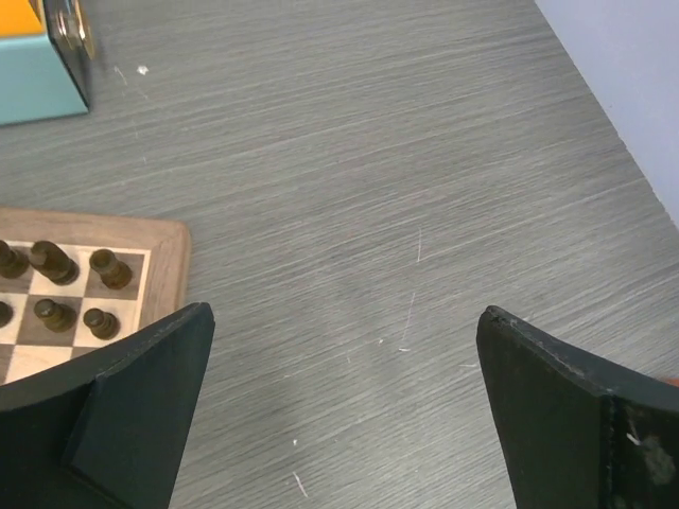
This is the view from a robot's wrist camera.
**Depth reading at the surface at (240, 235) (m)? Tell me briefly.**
Close to 0.332 m.

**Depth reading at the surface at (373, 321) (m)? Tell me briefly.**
Estimated at 0.325 m.

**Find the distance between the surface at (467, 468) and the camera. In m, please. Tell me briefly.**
It's roughly 0.300 m from the lens.

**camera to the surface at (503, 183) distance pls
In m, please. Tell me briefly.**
Around 0.385 m.

